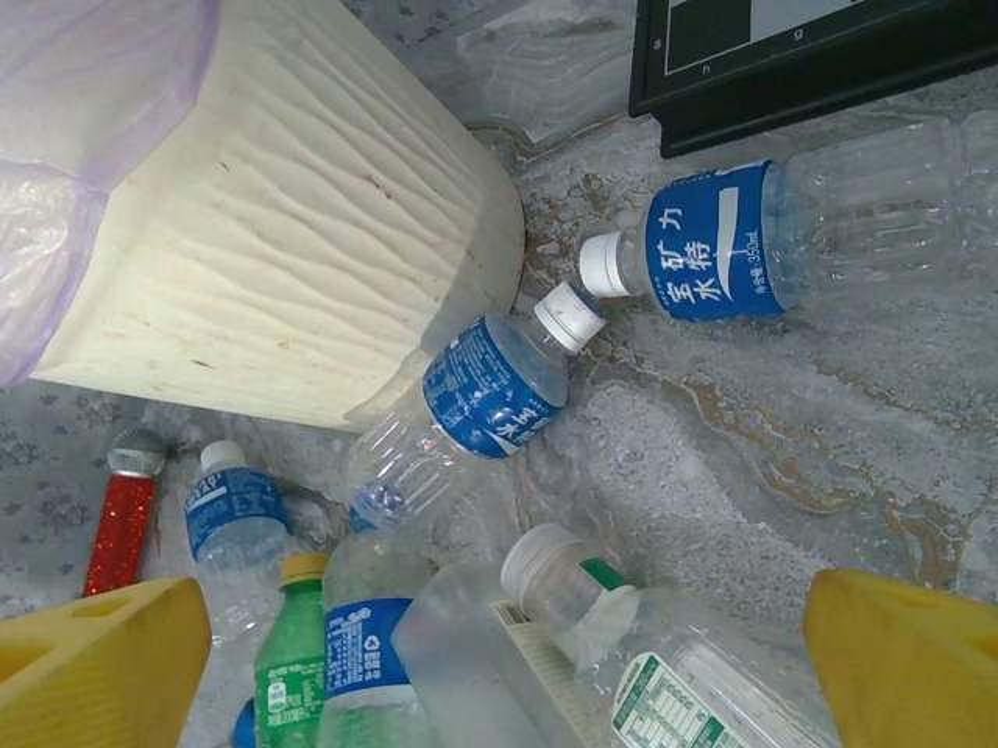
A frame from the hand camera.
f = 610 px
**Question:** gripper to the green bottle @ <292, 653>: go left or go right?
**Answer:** left

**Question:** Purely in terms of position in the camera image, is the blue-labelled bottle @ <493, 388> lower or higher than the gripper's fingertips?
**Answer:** higher

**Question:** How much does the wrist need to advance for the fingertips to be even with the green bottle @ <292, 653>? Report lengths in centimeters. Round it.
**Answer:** about 16 cm

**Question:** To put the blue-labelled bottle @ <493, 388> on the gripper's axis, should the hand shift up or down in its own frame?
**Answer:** down

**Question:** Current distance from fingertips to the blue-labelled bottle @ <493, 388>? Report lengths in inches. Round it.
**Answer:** about 8 in

